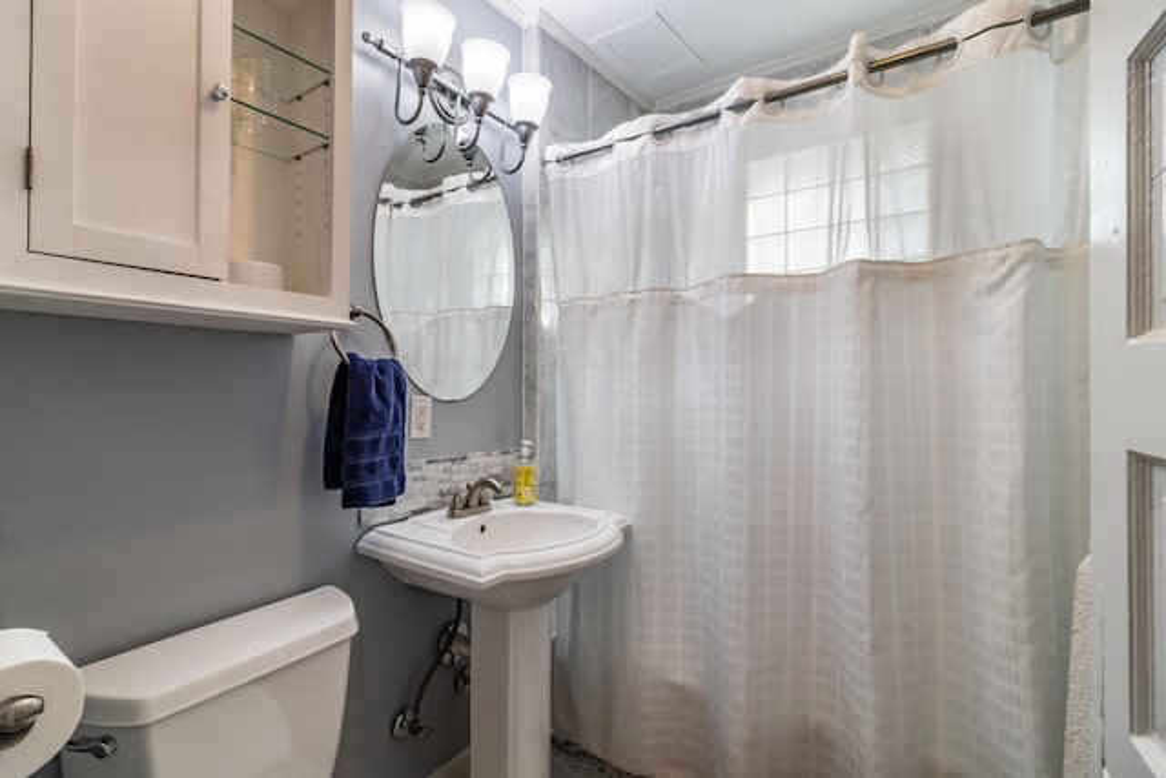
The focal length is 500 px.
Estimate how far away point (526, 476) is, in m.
1.568
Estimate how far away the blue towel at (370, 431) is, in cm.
112.3
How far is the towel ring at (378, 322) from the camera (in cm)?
123.2
